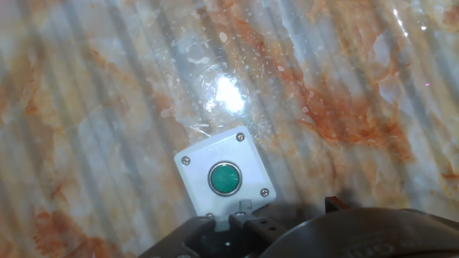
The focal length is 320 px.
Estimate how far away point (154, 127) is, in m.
0.354
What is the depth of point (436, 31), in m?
0.367
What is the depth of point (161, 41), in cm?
35.9
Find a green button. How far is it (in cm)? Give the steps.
Location: (225, 179)
Opposite edges: (218, 165), (231, 191)
Apparent size = √((231 - 218)² + (191 - 165)²) = 29 px
Physical size ≈ 2.5 cm
Depth = focal length · physical size / apparent size = 320 · 2.5 / 29 = 27.6 cm
